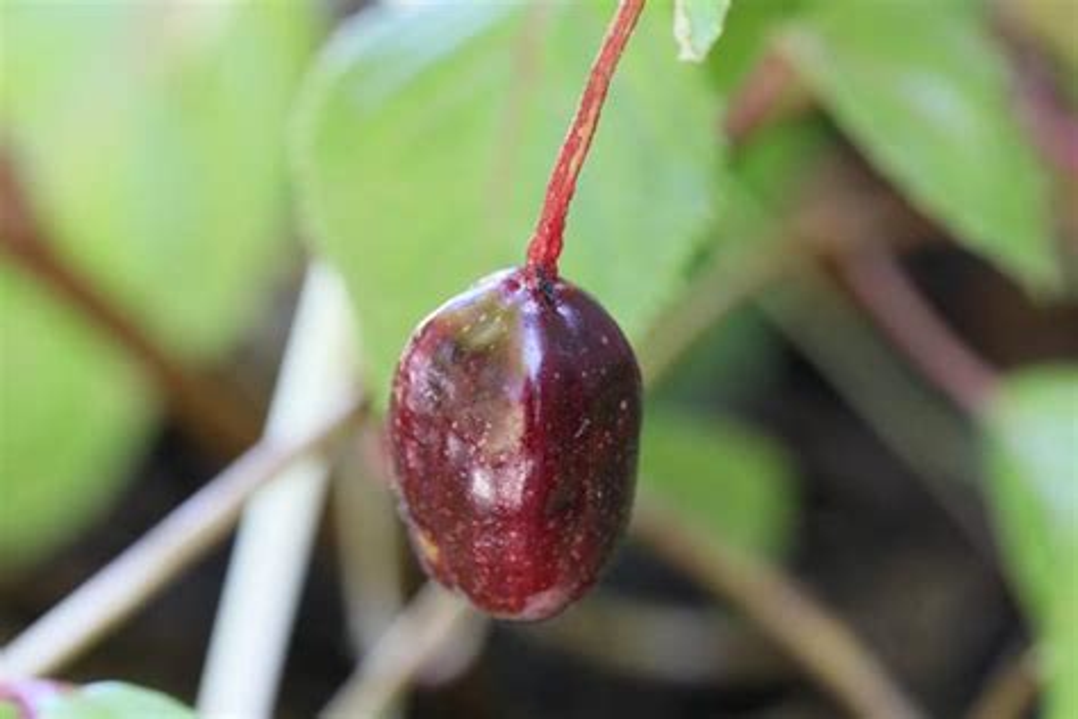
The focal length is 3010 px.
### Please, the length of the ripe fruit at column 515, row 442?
0.6 in

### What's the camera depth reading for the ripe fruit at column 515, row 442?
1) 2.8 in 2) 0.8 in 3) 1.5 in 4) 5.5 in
4

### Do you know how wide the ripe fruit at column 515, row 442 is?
0.4 in

